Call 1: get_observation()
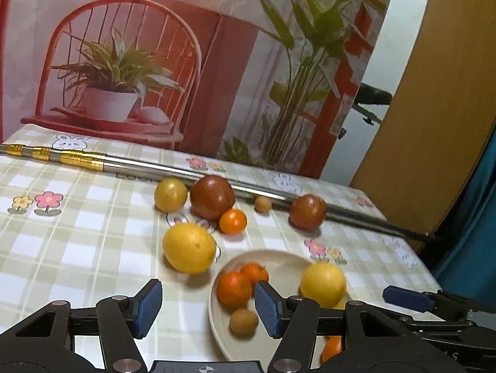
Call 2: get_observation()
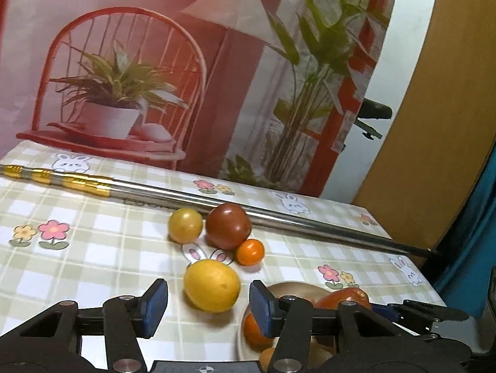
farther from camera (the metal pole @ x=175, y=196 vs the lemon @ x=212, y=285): the metal pole
